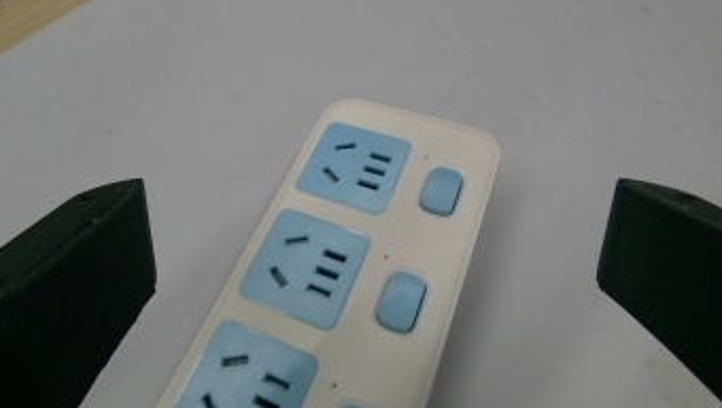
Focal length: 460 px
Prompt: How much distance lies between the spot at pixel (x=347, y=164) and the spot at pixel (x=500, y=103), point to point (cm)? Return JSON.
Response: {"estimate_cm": 9}

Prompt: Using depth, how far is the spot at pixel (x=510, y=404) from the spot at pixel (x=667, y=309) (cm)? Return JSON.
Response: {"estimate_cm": 8}

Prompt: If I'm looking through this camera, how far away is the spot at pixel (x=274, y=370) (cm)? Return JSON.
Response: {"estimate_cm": 14}

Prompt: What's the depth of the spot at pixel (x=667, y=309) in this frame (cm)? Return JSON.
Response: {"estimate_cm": 8}

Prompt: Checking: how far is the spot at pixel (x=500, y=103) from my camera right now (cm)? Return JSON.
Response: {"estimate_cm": 21}

